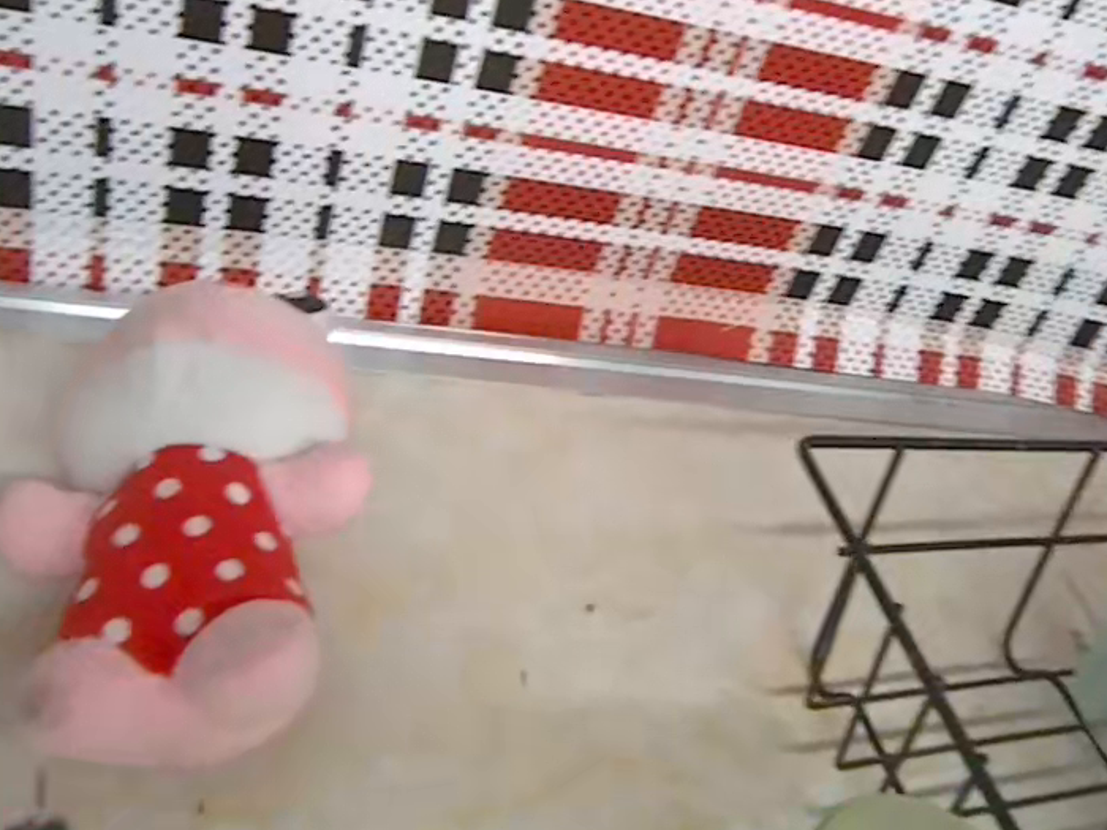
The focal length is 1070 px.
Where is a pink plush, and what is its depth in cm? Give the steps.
Position in the image: (206, 456)
Edge pixels: (108, 762), (239, 288)
Span in the image = sqrt((239 - 108)^2 + (762 - 288)^2) = 492 px
True span ≈ 16.2 cm
Depth = focal length * true span / span in the image = 1070 * 16.2 / 492 = 35.2 cm
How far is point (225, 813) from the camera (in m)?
0.360
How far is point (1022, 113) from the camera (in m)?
0.617
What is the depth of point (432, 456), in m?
0.512
